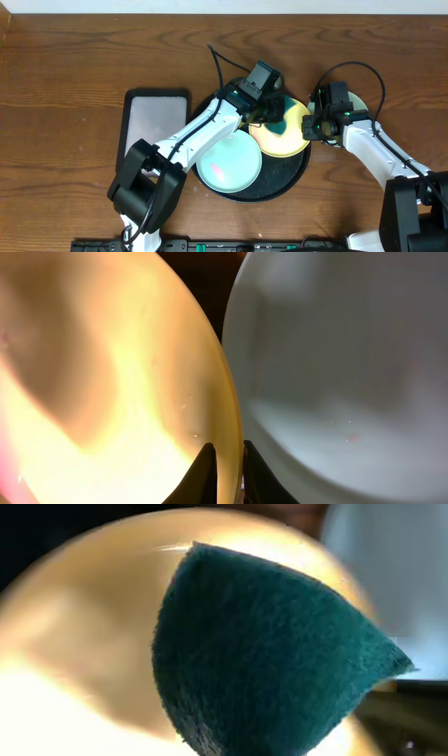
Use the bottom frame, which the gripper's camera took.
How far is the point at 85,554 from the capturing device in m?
0.16

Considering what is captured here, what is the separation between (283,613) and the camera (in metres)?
0.09

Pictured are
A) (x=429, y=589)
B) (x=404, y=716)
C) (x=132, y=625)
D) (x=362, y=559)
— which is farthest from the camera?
(x=429, y=589)

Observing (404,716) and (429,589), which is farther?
(429,589)

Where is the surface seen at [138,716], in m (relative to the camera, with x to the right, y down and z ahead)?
(-0.040, 0.041, 0.177)

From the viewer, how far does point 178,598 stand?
0.306ft

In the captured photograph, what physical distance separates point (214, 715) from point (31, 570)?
114mm

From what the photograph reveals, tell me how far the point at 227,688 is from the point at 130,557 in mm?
107

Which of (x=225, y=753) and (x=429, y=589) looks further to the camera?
(x=429, y=589)

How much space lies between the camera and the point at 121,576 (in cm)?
17.0

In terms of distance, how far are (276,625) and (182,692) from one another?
0.03 meters

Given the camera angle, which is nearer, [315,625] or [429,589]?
[315,625]

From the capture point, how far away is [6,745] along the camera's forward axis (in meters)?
0.15

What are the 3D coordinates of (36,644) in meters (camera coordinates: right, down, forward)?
(-0.076, 0.006, 0.158)

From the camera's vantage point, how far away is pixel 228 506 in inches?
7.72

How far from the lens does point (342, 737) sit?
0.719 feet

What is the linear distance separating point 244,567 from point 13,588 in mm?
108

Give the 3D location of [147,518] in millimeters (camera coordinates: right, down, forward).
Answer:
(-33, -48, 170)

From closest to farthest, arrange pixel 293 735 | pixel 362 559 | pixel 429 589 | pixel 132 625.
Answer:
pixel 293 735 → pixel 132 625 → pixel 362 559 → pixel 429 589

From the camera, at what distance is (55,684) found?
0.16 meters

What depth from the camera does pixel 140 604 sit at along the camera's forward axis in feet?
0.58
